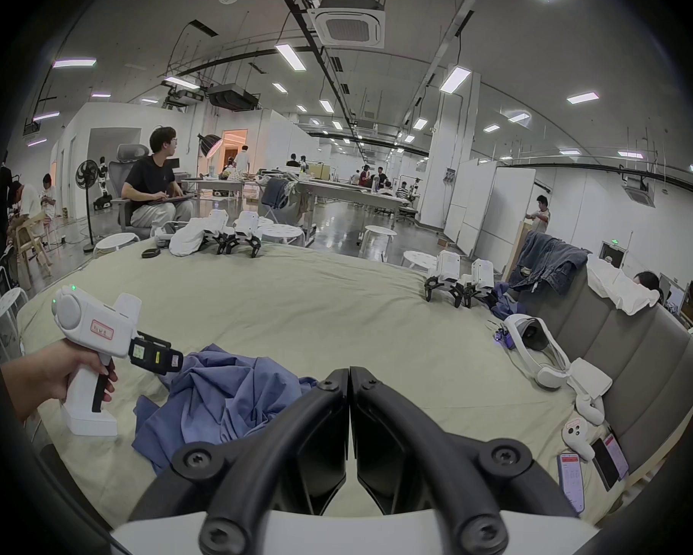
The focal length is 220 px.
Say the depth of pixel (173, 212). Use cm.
117.4cm
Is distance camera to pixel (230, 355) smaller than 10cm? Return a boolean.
false
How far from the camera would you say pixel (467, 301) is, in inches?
29.9in
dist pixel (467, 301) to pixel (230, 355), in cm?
80.2cm
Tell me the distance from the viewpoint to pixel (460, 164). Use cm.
461.0cm
